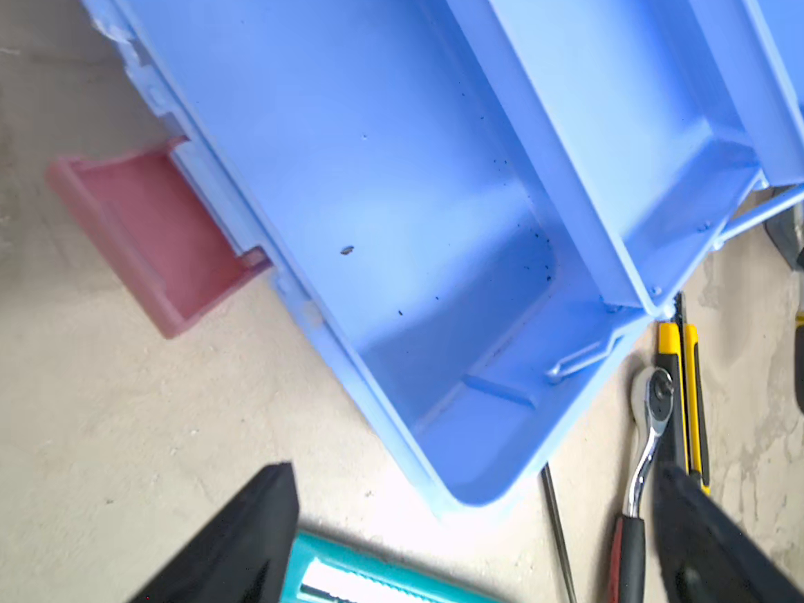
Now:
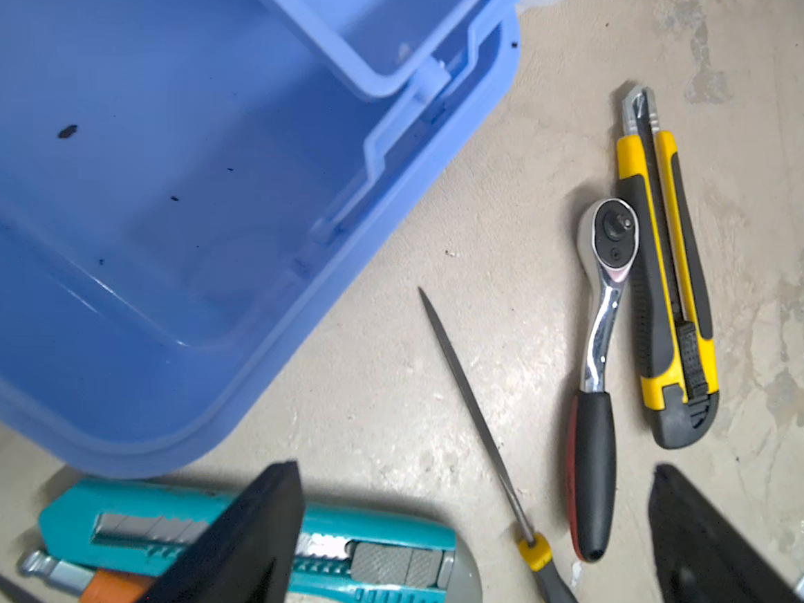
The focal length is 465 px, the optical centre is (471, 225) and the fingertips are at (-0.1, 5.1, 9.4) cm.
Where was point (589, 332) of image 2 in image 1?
[633, 467]
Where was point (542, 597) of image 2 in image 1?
out of view
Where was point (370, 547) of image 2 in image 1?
out of view
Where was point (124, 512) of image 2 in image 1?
[327, 565]
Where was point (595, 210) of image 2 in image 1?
[648, 375]
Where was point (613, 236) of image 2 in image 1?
[659, 396]
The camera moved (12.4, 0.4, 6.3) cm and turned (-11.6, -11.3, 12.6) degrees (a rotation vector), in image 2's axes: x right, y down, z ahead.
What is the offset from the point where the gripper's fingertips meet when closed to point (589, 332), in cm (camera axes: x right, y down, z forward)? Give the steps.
Match in image 1: (633, 467)
Lens distortion: small
With the camera's turn undone = (633, 467) rotated by (11.6, 11.3, -12.6) degrees = (769, 325)
Disparity in x = 769 - 589 = 180 px
Pixels from centre = 769 - 471 = 298 px
Depth = (focal length * move right - pixels from centre * move ahead) / disparity = (465 * 12.4 - 298 * 6.3) / 180 = (5766 - 1877.4) / 180 = 3888.6 / 180 = 21.6 cm
Right of the camera ≈ 5.5 cm
Down from the camera ≈ 4.6 cm
From the fingertips = (right, down, depth) - fingertips = (5.5, 4.6, 21.6) - (-0.1, 5.1, 9.4) = (5.6, -0.5, 12.2) cm
Is that point where the fingertips would close? no
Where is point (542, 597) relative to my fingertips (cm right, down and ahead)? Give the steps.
Match in image 1: out of view, so can't triangulate
Depth ≈ 20.3 cm
Right of the camera ≈ 3.1 cm
Down from the camera ≈ 15.3 cm
From the fingertips = (right, down, depth) - fingertips = (3.1, 15.3, 20.3) - (-0.1, 5.1, 9.4) = (3.2, 10.2, 10.9) cm
Is that point where the fingertips would close? no
